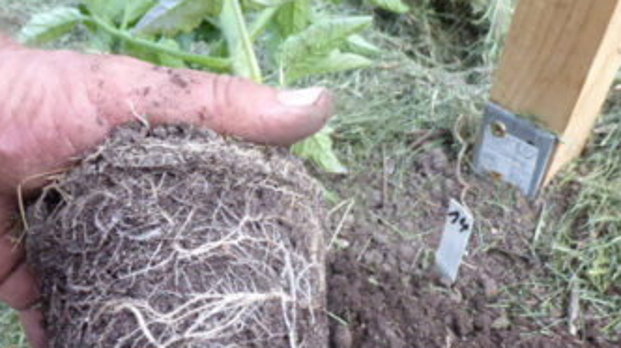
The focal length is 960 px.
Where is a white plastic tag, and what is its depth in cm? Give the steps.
Pixel: (453, 242)
Edge pixels: (446, 283), (461, 204)
Span in pixels = √((461 − 446)² + (283 − 204)²) = 80 px
Actual span ≈ 5.5 cm
Depth = focal length × actual span / span in pixels = 960 × 5.5 / 80 = 66.0 cm
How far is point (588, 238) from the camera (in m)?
0.695
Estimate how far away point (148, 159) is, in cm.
52.2
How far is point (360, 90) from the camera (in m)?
0.838
